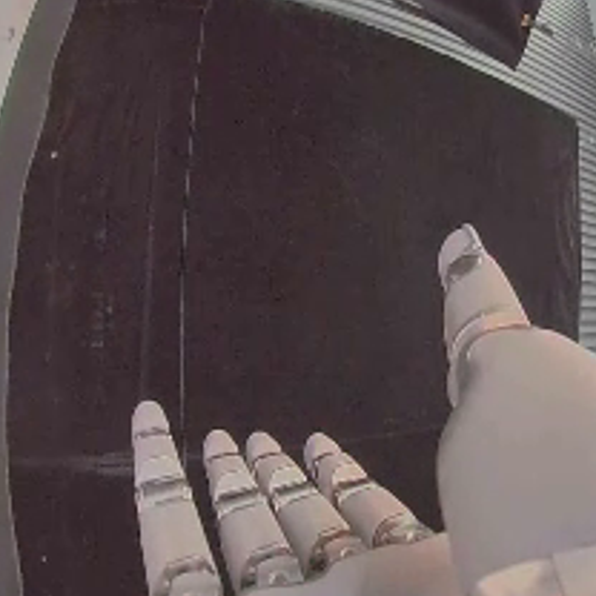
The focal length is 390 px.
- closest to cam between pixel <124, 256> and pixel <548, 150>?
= pixel <124, 256>
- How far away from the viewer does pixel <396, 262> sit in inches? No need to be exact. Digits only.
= 37
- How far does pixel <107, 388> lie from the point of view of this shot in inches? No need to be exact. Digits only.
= 32
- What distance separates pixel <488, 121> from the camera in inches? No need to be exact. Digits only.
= 39
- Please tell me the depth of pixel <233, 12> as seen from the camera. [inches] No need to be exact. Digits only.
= 35
